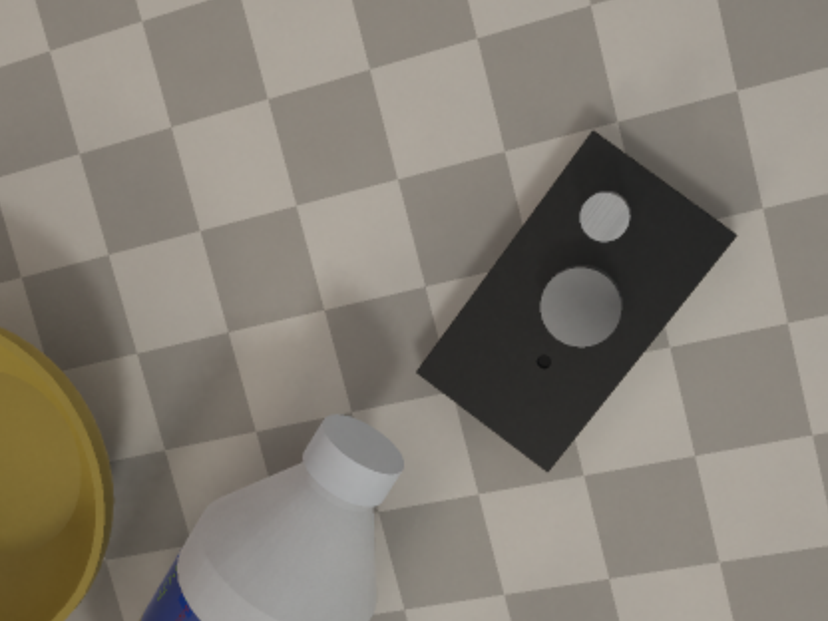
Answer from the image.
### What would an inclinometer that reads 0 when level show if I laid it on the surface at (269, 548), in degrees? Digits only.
34

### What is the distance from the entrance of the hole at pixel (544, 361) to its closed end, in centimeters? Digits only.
0.4

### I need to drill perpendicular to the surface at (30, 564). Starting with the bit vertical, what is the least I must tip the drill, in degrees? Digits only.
32

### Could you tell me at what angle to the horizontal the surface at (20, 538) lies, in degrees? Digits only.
0

